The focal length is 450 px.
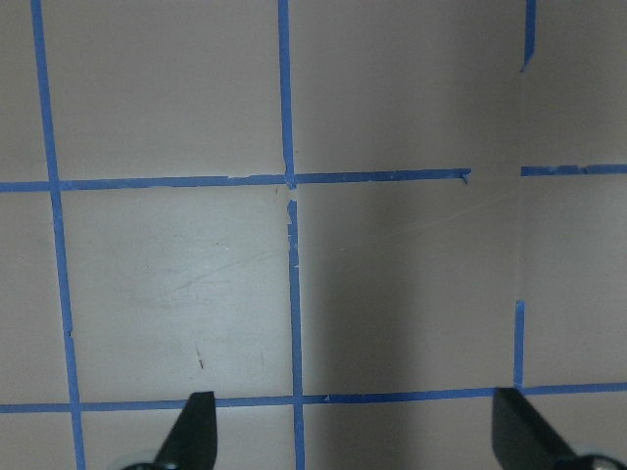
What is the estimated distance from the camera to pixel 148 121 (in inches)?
17.79

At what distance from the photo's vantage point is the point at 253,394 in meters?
0.491

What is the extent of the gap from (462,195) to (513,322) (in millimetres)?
148

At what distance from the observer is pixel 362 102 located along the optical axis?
0.452 metres

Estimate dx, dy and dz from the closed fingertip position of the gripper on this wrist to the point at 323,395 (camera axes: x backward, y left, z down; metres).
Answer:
(-0.332, 0.004, 0.114)

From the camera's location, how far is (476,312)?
482 mm

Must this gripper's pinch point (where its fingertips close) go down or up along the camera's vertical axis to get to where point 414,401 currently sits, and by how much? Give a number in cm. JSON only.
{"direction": "down", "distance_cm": 12.2}

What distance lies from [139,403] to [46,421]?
10.4 cm

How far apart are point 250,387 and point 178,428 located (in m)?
0.386

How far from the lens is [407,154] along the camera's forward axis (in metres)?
0.459

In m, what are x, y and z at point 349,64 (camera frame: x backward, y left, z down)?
(-0.447, -0.033, -0.170)

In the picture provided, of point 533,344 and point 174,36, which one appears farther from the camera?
point 533,344

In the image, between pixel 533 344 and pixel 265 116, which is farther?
pixel 533 344

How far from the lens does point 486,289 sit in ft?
1.571

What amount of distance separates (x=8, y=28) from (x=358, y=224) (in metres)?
0.392

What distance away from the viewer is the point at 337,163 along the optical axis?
46.0 cm

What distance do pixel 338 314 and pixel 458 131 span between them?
0.736 feet

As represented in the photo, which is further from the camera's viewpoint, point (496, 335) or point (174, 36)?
point (496, 335)

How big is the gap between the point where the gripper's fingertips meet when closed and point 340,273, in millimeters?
315

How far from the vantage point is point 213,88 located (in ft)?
1.471

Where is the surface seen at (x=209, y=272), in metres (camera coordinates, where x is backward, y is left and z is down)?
(-0.473, 0.111, 0.037)

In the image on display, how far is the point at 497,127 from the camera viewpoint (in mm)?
457

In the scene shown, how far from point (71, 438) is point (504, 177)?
0.539 meters

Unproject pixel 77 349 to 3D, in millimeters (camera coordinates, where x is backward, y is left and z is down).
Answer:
(-481, 252, 119)

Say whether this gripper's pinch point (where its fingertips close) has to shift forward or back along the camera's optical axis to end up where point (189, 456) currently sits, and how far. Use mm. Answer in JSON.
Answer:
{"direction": "back", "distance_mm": 43}
